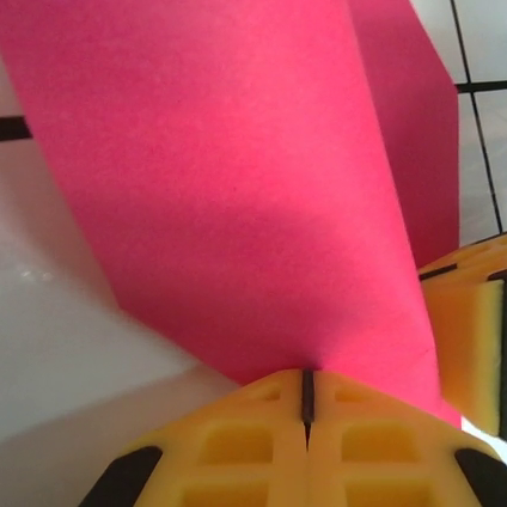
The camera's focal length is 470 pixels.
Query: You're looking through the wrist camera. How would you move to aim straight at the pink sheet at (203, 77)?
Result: 1.7 centimetres left, 6.0 centimetres up.
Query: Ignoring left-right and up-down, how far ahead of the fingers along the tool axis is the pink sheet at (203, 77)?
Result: 0.7 centimetres.
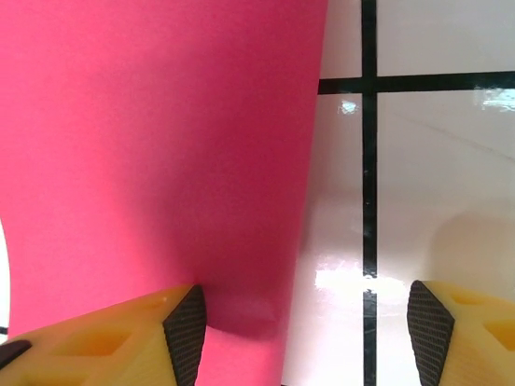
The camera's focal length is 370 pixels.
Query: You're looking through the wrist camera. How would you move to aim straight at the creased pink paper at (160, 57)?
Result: 3.4 centimetres left, 5.7 centimetres up.
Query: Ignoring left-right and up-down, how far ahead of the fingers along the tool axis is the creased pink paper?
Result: 2.0 centimetres.
